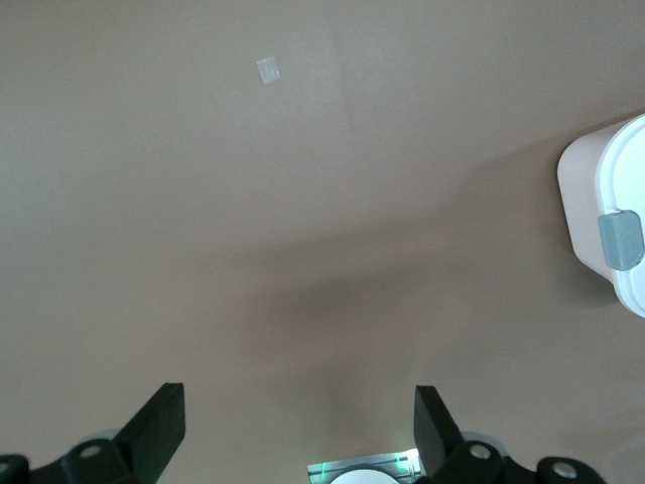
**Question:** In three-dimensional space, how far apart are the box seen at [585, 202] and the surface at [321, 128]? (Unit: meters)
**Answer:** ~0.339m

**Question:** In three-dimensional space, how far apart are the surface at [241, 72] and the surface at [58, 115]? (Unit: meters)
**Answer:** ~0.259m

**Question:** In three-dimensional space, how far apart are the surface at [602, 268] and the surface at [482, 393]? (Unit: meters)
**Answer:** ~0.286m

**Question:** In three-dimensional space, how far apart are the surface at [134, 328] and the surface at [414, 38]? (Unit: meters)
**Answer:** ~0.588m

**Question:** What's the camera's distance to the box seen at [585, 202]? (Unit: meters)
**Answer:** It's 0.463m away.

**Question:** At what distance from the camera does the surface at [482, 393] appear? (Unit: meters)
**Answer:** The depth is 0.639m.

